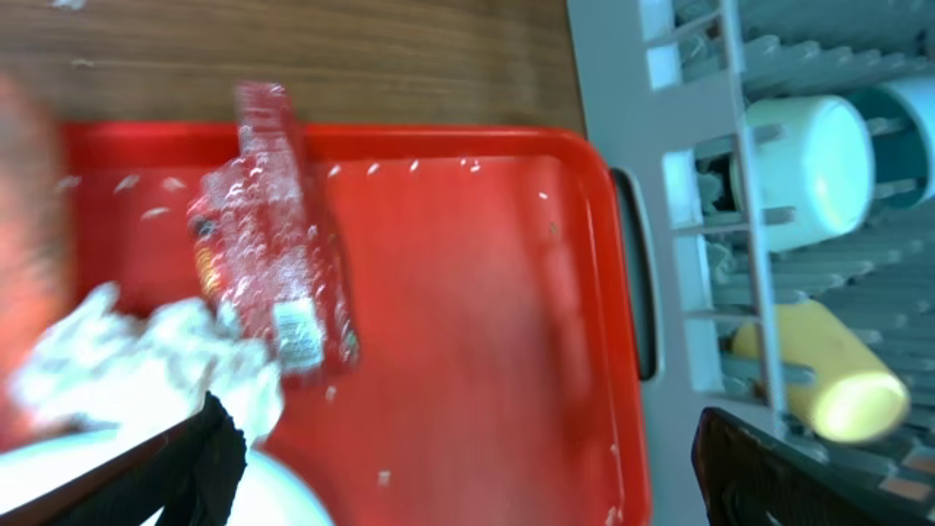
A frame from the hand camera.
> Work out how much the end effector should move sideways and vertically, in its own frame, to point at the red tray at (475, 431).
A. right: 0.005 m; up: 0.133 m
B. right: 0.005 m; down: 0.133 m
B
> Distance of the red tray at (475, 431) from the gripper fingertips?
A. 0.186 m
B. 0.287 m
A
